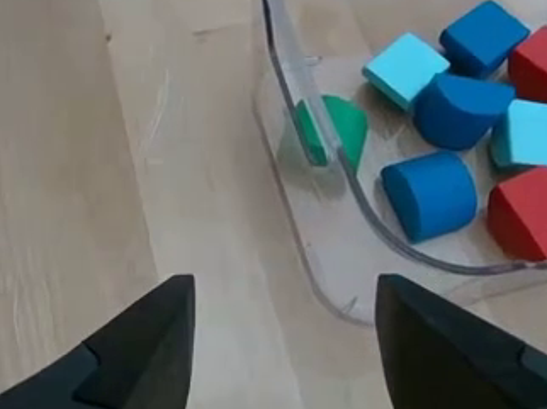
- Would the blue block at pixel (428, 187) go between two walls 1.8 cm apart?
(a) No (b) Yes
- (a)
- Now find how far the red block at pixel (539, 226) is from the blue block at pixel (428, 187).
(a) 10.0 cm (b) 5.0 cm
- (b)
